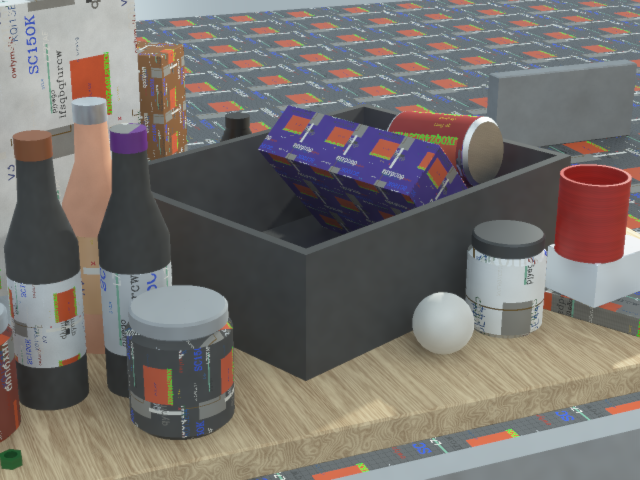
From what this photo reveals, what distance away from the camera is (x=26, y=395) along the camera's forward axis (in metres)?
1.015

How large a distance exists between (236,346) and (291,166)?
0.246 meters

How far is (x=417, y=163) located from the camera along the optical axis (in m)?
1.181

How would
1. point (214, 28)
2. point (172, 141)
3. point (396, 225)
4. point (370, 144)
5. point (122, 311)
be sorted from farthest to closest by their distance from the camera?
point (214, 28)
point (172, 141)
point (370, 144)
point (396, 225)
point (122, 311)

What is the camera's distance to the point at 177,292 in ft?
3.245

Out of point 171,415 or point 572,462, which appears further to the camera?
point 171,415

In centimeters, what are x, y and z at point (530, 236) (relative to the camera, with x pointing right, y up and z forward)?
(19.7, 0.3, 113.0)

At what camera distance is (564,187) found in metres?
1.145

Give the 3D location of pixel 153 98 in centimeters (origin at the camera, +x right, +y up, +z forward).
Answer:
(-17.8, 15.2, 129.5)

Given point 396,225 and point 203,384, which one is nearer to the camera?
point 203,384

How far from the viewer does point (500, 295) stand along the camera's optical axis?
1126 millimetres

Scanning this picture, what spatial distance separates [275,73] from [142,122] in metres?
3.441

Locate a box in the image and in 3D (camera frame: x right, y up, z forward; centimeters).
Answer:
[595, 277], at (26.3, -3.6, 115.2)

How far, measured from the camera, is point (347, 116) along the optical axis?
4.766ft

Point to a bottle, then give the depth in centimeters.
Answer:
(44, 284), 97.3 centimeters

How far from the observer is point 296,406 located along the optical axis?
3.356ft

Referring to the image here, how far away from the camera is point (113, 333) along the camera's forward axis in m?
1.018

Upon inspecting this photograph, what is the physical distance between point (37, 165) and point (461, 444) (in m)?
1.338

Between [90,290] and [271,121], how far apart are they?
3.016m
